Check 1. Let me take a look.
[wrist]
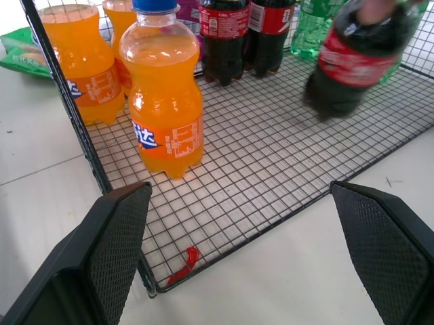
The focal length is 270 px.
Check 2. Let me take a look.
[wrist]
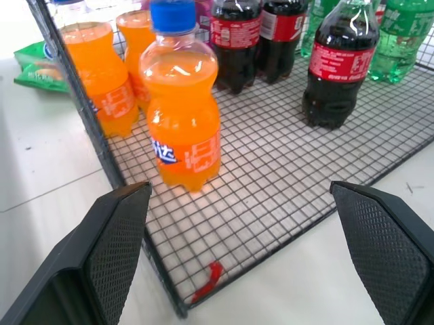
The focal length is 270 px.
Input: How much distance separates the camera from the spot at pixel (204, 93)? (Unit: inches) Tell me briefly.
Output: Somewhere near 7.8 inches.
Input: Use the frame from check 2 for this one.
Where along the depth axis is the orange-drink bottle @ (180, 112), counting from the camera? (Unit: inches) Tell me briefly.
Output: I'd say 7.7 inches.
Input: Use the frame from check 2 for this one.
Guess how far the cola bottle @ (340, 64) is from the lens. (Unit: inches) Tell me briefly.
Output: It's 10.3 inches away.
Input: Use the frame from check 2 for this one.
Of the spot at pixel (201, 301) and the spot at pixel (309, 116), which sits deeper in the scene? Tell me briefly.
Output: The spot at pixel (309, 116) is more distant.
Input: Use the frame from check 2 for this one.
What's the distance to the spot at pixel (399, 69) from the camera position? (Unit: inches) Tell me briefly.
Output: The camera is 14.7 inches from the spot at pixel (399, 69).
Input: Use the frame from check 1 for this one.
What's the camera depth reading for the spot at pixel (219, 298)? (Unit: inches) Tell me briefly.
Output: It's about 7.4 inches away.
